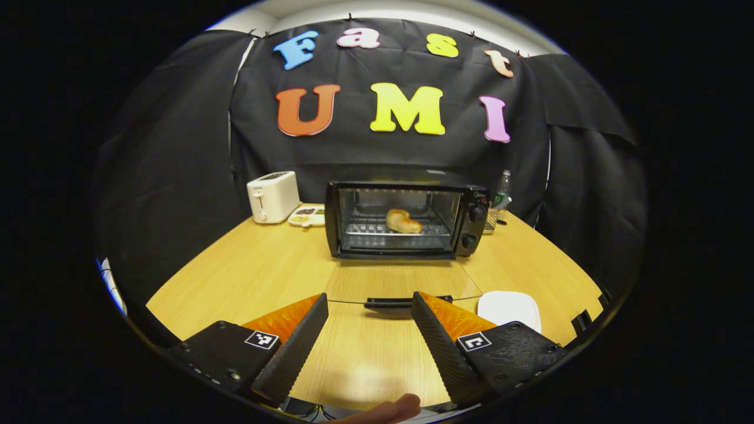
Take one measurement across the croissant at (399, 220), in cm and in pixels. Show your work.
Actual size ≈ 7.9 cm
Opposite edges: (386, 216), (421, 227)
Size in pixels = √((421 - 386)² + (227 - 216)²) = 37 px
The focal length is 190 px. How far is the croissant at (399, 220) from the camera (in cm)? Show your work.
Distance = focal length · actual size / size in pixels = 190 · 7.9 / 37 = 40.6 cm
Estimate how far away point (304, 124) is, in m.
0.703
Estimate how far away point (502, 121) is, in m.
0.654
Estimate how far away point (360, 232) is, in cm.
40.8
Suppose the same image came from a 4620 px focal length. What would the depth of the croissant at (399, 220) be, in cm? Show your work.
Distance = focal length · actual size / size in pixels = 4620 · 7.9 / 37 = 986.4 cm
